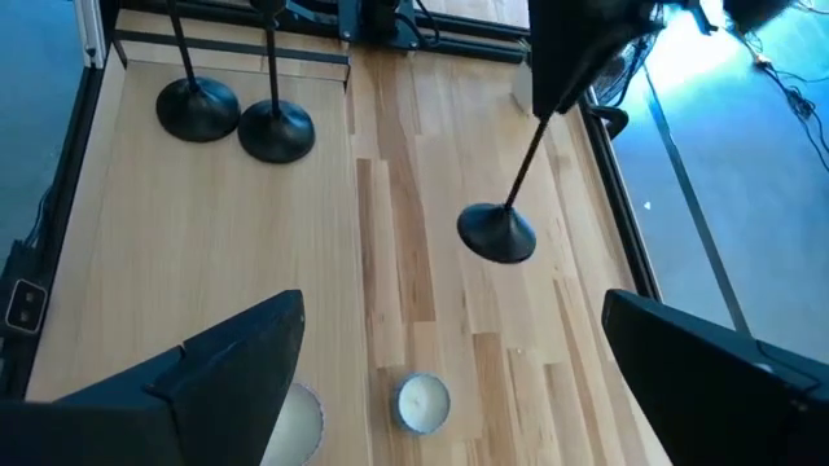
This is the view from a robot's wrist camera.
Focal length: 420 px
### For alignment with the small blue-rimmed candle cup at (421, 395), how should the TCP move sideways and vertically in the tool frame, in inches?
left by 0.5, down by 10.6

### From the wrist camera view, how far is the small round candle cup at (294, 442) from the fingertips, in inches? Just the number.
8.9

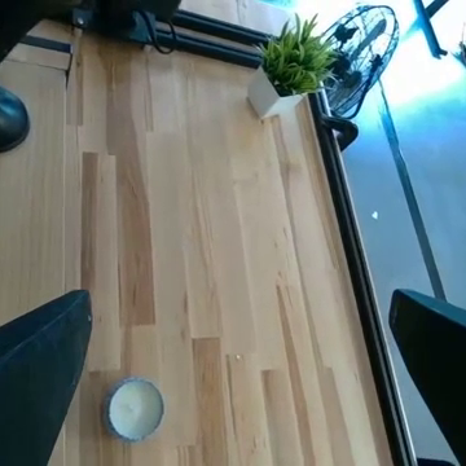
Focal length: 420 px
### For alignment with the small blue-and-white candle cup, how should the TCP move sideways and vertically in the tool frame, in inches?
left by 3.6, down by 10.6

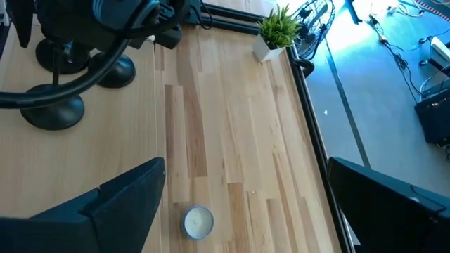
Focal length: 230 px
### For alignment with the small blue-and-white candle cup, how should the TCP move sideways and vertically in the tool frame, in inches?
left by 2.8, down by 10.7

